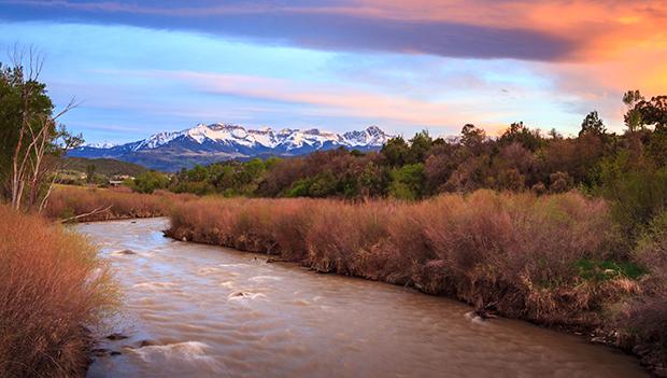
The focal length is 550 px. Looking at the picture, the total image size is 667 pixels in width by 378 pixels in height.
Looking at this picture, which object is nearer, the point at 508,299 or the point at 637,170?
the point at 508,299

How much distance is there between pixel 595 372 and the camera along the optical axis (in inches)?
395

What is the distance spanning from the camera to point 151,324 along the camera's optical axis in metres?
12.3

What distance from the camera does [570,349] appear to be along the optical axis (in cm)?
1126

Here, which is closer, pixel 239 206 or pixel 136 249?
pixel 136 249

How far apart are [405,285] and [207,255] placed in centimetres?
1058

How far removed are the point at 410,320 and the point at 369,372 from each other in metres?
3.92

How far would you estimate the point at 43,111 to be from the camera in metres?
26.0

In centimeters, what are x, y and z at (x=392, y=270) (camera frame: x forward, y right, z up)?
(1872, 200, -278)

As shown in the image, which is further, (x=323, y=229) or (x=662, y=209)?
(x=323, y=229)

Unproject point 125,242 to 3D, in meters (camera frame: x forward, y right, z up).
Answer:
(28.06, -10.63, -2.75)

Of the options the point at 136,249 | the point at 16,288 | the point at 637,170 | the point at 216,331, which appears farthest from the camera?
the point at 136,249

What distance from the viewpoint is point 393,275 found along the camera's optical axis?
18.3 m

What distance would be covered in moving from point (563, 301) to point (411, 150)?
34.4 metres

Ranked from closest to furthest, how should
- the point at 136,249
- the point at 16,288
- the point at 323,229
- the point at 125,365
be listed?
the point at 16,288 → the point at 125,365 → the point at 323,229 → the point at 136,249

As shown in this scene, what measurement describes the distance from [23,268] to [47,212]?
3632cm

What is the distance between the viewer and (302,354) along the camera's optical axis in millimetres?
10656

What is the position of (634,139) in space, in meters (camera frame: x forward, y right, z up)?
(31.34, 17.14, 2.82)

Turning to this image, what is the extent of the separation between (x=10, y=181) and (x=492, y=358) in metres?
21.1

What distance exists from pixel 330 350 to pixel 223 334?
246cm

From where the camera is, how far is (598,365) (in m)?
10.3

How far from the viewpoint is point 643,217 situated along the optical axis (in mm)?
15852

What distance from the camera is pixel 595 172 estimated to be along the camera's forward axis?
90.1 feet
